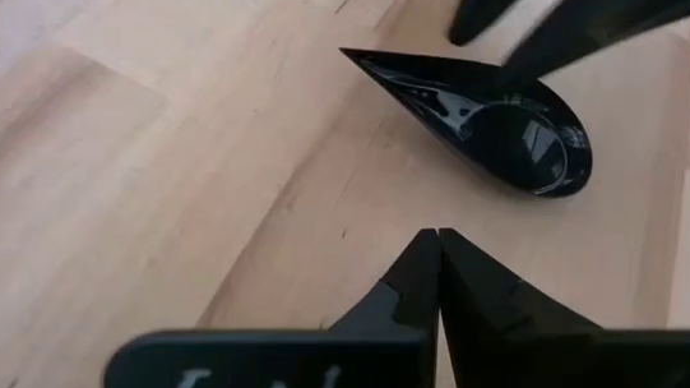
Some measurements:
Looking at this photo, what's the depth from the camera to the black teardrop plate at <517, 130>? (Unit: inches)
Approximately 5.6 inches.
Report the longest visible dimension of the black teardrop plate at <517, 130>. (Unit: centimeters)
Approximately 8.2 centimeters.
